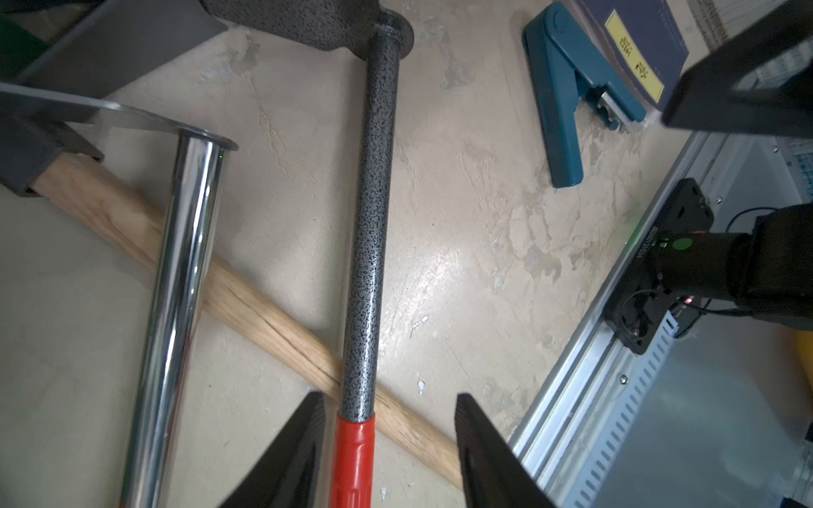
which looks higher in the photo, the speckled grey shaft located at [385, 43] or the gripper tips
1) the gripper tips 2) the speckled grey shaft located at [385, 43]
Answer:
2)
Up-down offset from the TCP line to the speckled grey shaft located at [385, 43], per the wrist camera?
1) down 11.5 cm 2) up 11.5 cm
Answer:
2)
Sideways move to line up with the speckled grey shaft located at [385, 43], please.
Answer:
Left 0.5 cm.
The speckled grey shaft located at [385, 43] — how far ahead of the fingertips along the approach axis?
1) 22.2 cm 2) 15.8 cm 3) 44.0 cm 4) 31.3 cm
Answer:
2)
